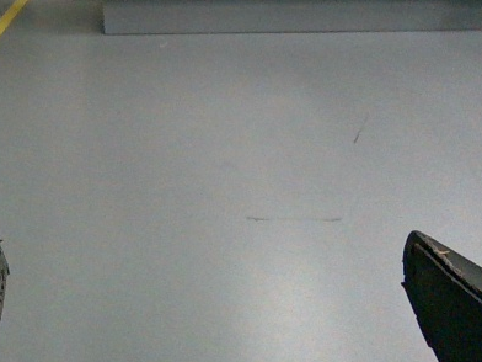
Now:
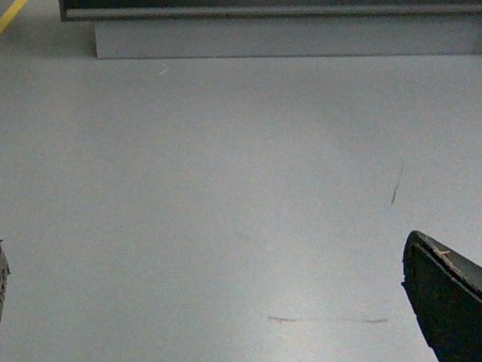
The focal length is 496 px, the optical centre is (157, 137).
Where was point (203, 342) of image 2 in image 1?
[200, 235]
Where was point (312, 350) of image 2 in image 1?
[286, 240]
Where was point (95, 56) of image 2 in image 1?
[103, 32]
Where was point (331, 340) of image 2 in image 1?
[301, 233]
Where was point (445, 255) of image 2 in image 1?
on the gripper
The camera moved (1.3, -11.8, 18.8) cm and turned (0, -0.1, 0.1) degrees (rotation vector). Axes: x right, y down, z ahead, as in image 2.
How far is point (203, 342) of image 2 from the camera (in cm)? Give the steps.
Match in image 1: (200, 235)
Lens distortion: small
With the camera's turn undone = (200, 235) rotated by (0, 0.1, -0.1) degrees = (201, 235)
Shift in y = 235 − 342 = -107 px
Pixels from centre = 235 − 137 = 98 px
Depth = (focal length × move down − pixels from centre × move ahead) ÷ shift = (496 × (-11.8) − 98 × 18.8) ÷ (-107) = (-5852.8 − 1842.4) ÷ (-107) = -7695.2 ÷ (-107) = 71.9 cm
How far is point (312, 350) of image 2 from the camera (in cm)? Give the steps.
Match in image 1: (286, 240)
Lens distortion: small
With the camera's turn undone = (286, 240) rotated by (0, 0.1, -0.1) degrees = (287, 240)
Shift in y = 240 − 350 = -110 px
Pixels from centre = 240 − 137 = 103 px
Depth = (focal length × move down − pixels from centre × move ahead) ÷ shift = (496 × (-11.8) − 103 × 18.8) ÷ (-110) = (-5852.8 − 1936.4) ÷ (-110) = -7789.2 ÷ (-110) = 70.8 cm
